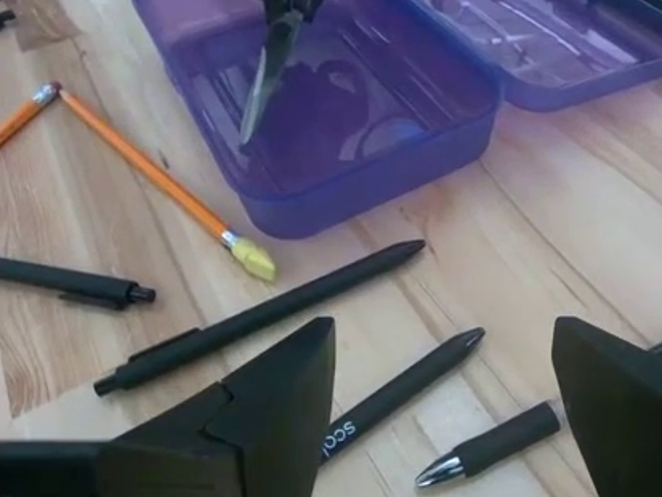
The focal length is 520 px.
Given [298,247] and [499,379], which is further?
[298,247]

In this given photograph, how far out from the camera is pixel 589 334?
0.090 meters

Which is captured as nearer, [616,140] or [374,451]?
[374,451]

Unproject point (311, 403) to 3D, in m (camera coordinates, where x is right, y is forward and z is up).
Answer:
(-0.003, 0.087, -0.026)

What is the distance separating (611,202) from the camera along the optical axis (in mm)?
239

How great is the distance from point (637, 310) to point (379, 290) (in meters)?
0.110

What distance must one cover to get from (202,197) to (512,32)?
22.3 centimetres

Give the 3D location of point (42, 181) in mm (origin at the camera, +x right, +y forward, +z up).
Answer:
(-150, 294, 35)

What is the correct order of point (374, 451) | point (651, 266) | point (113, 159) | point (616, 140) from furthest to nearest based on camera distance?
point (113, 159)
point (616, 140)
point (651, 266)
point (374, 451)

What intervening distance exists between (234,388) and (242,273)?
0.561 ft

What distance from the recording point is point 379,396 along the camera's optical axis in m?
0.194

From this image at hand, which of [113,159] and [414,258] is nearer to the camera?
[414,258]

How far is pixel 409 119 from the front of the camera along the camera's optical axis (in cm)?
28.8

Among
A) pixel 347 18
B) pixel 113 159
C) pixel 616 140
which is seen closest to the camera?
pixel 616 140

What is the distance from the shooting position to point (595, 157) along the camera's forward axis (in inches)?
10.09

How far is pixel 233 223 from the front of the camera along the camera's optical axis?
26.1 cm

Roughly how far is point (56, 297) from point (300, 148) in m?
0.134

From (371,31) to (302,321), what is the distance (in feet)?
0.682

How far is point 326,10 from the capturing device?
1.176ft

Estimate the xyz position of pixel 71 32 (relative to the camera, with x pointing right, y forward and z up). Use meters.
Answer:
(-0.177, 0.382, 0.148)

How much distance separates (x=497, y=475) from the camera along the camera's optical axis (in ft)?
0.580

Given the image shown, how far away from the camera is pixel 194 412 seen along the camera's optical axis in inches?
2.65

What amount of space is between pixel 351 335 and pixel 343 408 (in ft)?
0.099
